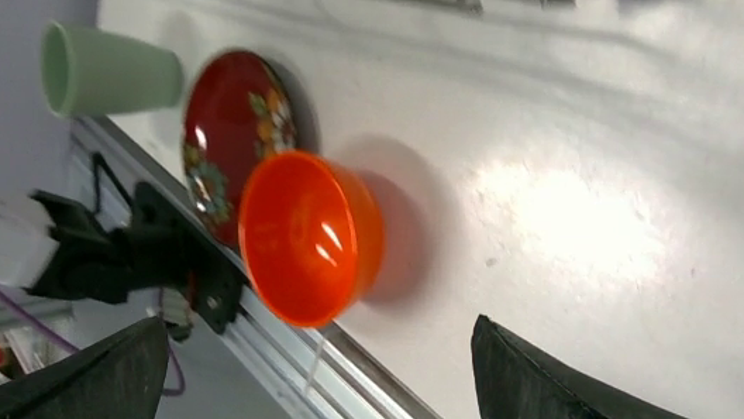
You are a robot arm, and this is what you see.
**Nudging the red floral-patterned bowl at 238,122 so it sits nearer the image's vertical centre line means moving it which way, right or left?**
right

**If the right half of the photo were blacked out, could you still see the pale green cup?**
yes

